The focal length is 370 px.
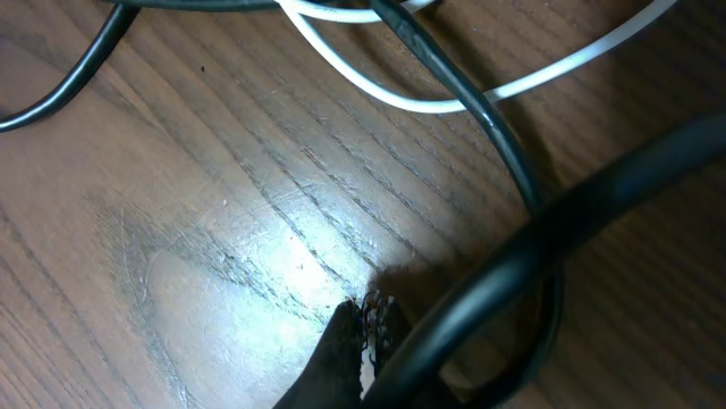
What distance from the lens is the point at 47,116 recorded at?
0.128 metres

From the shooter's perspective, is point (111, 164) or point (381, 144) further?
point (111, 164)

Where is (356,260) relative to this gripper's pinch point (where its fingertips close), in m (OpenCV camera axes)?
(-0.001, -0.018, 0.010)

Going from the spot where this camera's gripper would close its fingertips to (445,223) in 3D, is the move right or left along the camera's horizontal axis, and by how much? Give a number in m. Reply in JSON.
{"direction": "right", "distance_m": 0.023}

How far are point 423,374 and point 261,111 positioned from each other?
0.269ft

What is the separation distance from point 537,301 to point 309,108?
3.12 inches

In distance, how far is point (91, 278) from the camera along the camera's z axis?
129 millimetres

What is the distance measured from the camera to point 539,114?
89 millimetres

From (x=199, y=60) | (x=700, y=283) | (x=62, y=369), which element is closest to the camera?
(x=700, y=283)

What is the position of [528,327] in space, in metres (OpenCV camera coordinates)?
(0.043, 0.032, 0.094)

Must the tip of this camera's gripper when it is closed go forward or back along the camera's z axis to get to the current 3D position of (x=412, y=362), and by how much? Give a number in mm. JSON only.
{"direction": "back", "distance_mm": 33}

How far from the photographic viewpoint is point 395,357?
2.56 inches

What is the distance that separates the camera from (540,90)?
3.49 inches

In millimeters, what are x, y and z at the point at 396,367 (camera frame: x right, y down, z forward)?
(6, 28, 63)

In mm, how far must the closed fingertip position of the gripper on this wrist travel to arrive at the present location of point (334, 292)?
17

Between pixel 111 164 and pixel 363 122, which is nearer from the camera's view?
pixel 363 122

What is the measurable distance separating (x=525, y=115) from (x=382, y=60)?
3.9 cm

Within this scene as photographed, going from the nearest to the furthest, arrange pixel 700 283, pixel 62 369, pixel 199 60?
pixel 700 283, pixel 199 60, pixel 62 369

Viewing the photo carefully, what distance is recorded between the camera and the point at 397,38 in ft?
0.314

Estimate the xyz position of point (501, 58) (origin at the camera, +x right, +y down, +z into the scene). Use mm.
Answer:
(35, -35, 90)

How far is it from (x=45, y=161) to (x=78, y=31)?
4.7cm

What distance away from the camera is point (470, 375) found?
0.099 m

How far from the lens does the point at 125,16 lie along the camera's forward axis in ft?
0.379

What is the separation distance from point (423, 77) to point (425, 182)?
27 mm

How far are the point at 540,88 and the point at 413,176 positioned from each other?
0.122 feet

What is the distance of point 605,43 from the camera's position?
3.30 inches
